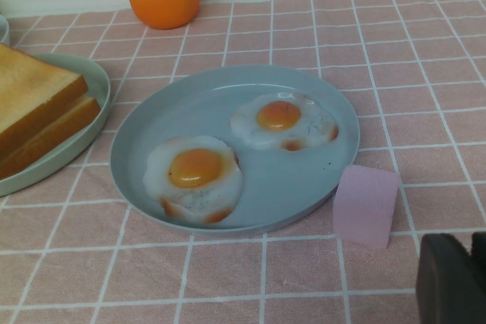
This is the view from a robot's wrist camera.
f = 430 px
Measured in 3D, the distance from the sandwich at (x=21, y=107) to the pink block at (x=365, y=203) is 26.3 cm.
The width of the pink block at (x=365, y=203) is 3.5 cm.
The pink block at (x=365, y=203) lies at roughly 24.9 cm from the camera.
